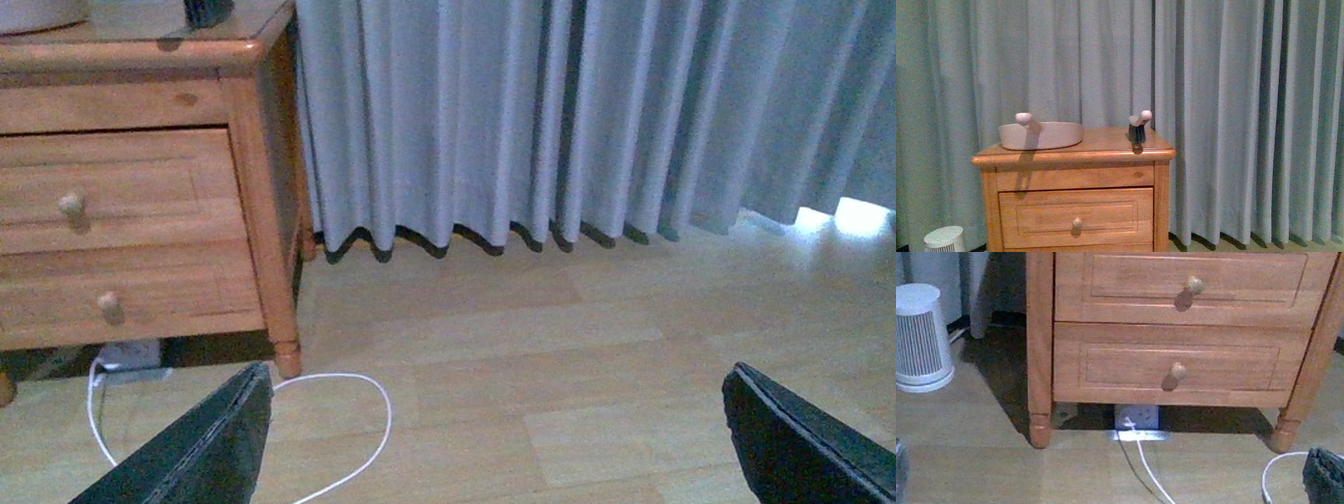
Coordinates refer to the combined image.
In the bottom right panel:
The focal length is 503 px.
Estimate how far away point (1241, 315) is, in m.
0.711
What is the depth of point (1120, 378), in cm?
78.1
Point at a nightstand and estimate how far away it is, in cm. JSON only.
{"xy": [1201, 287], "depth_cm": 68.2}
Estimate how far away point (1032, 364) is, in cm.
76.3
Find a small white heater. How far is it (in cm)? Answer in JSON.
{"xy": [919, 337], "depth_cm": 92.5}
